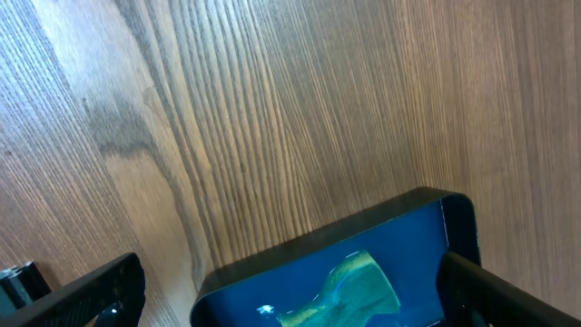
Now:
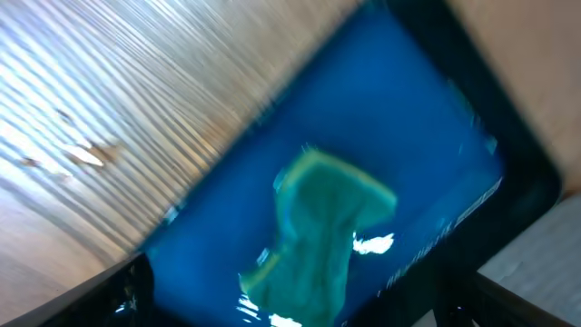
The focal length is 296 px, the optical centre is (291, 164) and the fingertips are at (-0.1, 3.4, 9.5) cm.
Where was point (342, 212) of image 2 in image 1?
[371, 298]
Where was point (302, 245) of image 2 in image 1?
[340, 310]
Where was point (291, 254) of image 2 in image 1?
[328, 313]
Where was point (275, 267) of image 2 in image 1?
[311, 317]
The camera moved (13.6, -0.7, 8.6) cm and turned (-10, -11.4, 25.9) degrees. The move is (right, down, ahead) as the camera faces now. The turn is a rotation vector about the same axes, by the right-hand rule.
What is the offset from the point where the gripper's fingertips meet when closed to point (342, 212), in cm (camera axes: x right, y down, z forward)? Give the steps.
Match in image 1: (371, 298)
Lens distortion: small
Without the rotation = (371, 298) rotated by (10, 11.4, -25.9) degrees = (474, 188)
Disparity in x = 474 − 342 = 132 px
Pixels from centre = 474 − 291 = 183 px
Depth = (focal length × move right − pixels from centre × move ahead) / disparity = (296 × 13.6 − 183 × 8.6) / 132 = (4025.6 − 1573.8) / 132 = 2451.8 / 132 = 18.6 cm
Right of the camera = (x − centre x) × depth / focal length = (342 − 291) × 18.6 / 296 = 3.2 cm
Down from the camera = (y − centre y) × depth / focal length = (212 − 164) × 18.6 / 296 = 3.0 cm
From the fingertips = (right, down, depth) − fingertips = (3.2, 3.0, 18.6) − (-0.1, 3.4, 9.5) = (3.3, -0.4, 9.1) cm
Is that point where the fingertips would close? no
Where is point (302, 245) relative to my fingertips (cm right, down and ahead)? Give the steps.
Match in image 1: (340, 310)
Lens distortion: small
Without the rotation = (340, 310) rotated by (10, 11.4, -25.9) degrees = (446, 211)
Disparity in x = 446 − 302 = 144 px
Pixels from centre = 446 − 291 = 155 px
Depth = (focal length × move right − pixels from centre × move ahead) / disparity = (296 × 13.6 − 155 × 8.6) / 144 = (4025.6 − 1333) / 144 = 2692.6 / 144 = 18.7 cm
Right of the camera = (x − centre x) × depth / focal length = (302 − 291) × 18.7 / 296 = 0.7 cm
Down from the camera = (y − centre y) × depth / focal length = (245 − 164) × 18.7 / 296 = 5.1 cm
From the fingertips = (right, down, depth) − fingertips = (0.7, 5.1, 18.7) − (-0.1, 3.4, 9.5) = (0.8, 1.7, 9.2) cm
Is that point where the fingertips would close? no
